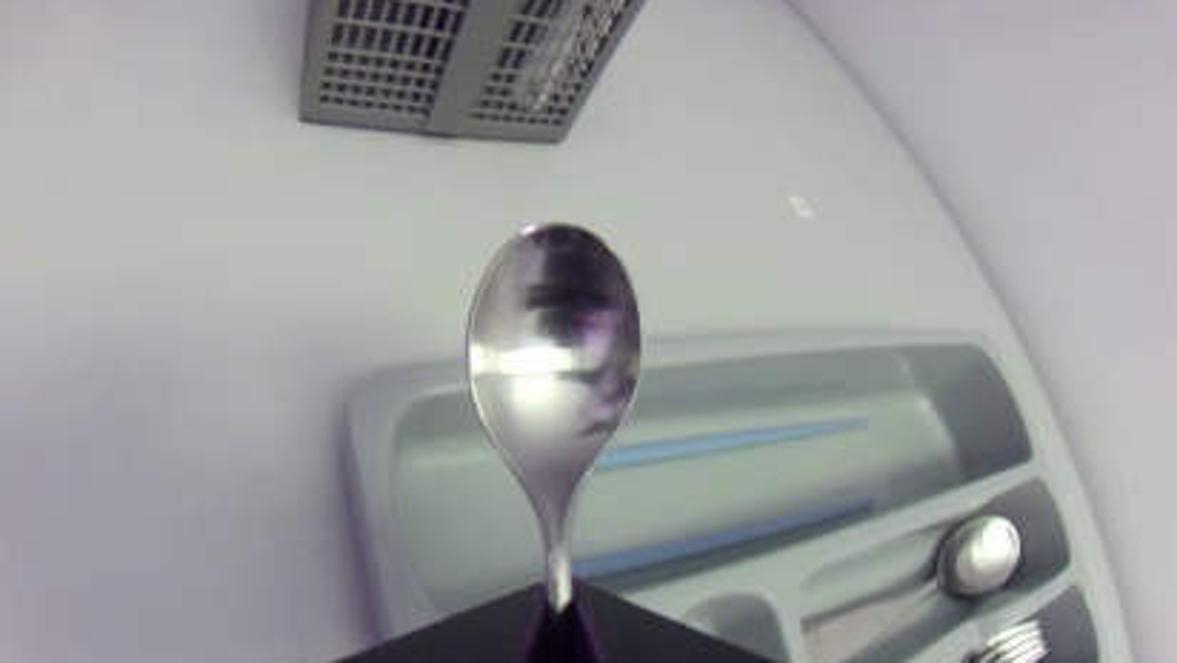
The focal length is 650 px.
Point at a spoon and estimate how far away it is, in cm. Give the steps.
Position in the image: (552, 332)
Edge pixels: (481, 417), (624, 417)
Span in the image = 624 - 481 = 143 px
Real span ≈ 2.5 cm
Depth = focal length × real span / span in the image = 650 × 2.5 / 143 = 11.4 cm
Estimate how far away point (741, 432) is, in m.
0.29
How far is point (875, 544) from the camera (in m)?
0.22
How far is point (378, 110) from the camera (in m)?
0.27
